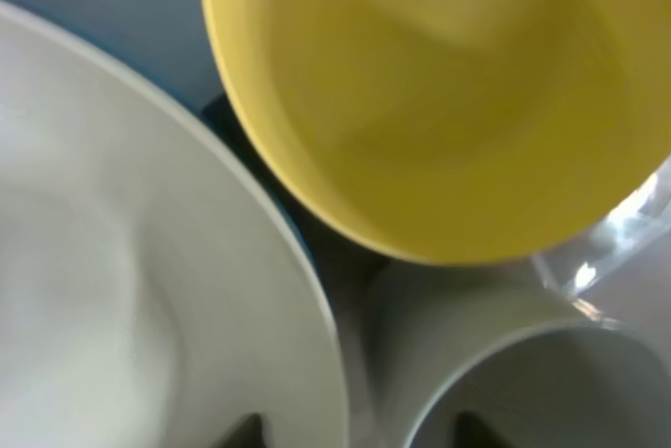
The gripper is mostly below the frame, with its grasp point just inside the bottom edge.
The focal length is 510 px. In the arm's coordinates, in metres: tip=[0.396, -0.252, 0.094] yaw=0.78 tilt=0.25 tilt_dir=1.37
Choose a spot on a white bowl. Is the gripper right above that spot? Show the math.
White bowl: at (101, 320)
Spot straight below the gripper: (338, 365)
Offset right in the picture ≈ -0.066 m
Offset up in the picture ≈ -0.004 m
Picture right, in the arm's axes = (cos(yaw), sin(yaw)) = (cos(0.78), sin(0.78)) = (0.711, 0.703)
Picture up, in the arm's axes = (-sin(yaw), cos(yaw)) = (-0.703, 0.711)
Move = offset right × picture right + offset up × picture up = -0.066 × (0.711, 0.703) + (-0.004) × (-0.703, 0.711) = (-0.044, -0.049) m
New position = tip + move = (0.396, -0.252) + (-0.044, -0.049) = (0.352, -0.301) m
Length of the move = √((-0.044)² + (-0.049)²) = 0.066 m
Lined up (within 0.02 m)? 0.066 ≥ 0.02, so no
